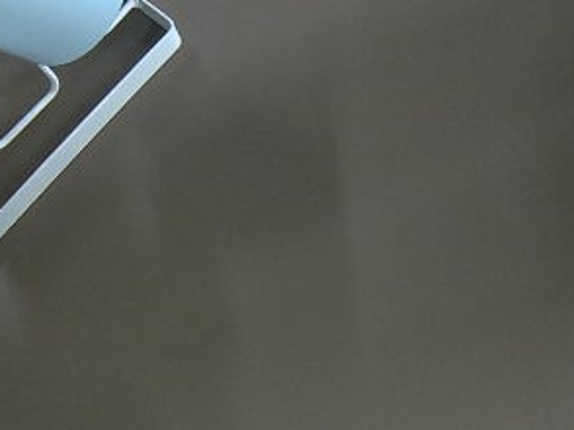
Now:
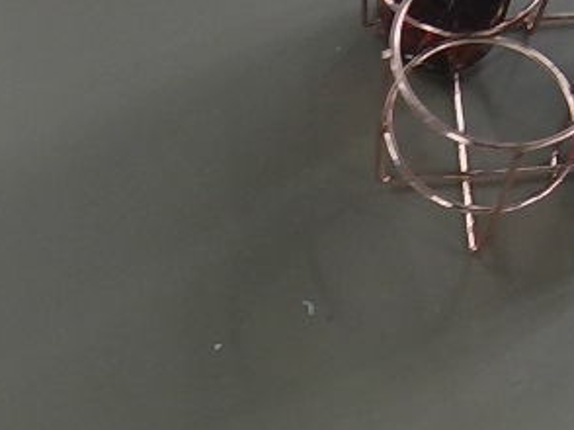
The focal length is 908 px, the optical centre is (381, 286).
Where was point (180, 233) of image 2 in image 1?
[548, 94]
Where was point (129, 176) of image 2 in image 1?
[496, 33]
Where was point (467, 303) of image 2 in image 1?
out of view
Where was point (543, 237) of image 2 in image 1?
out of view
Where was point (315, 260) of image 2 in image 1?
out of view
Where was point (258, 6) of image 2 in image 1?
out of view
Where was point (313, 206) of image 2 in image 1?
out of view
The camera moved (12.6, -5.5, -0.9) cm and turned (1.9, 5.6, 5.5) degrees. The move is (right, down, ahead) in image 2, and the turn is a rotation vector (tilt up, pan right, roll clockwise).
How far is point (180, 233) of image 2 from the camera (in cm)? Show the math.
In image 1: (548, 94)
Lens distortion: small
With the camera's turn undone = (548, 94) rotated by (-1.9, -5.6, -5.5) degrees = (440, 117)
Shift in x = 440 - 180 = 260 px
Pixels from centre = 440 - 381 = 59 px
Depth = (focal length · move right - pixels from centre · move ahead) / shift = (908 · 12.6 - 59 · (-0.9)) / 260 = (11440.8 - (-53.1)) / 260 = 11493.9 / 260 = 44.2 cm
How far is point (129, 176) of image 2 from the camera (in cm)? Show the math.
In image 1: (496, 33)
Lens distortion: small
With the camera's turn undone = (496, 33) rotated by (-1.9, -5.6, -5.5) degrees = (383, 61)
Shift in x = 383 - 129 = 254 px
Pixels from centre = 383 - 381 = 2 px
Depth = (focal length · move right - pixels from centre · move ahead) / shift = (908 · 12.6 - 2 · (-0.9)) / 254 = (11440.8 - (-1.8)) / 254 = 11442.6 / 254 = 45.0 cm
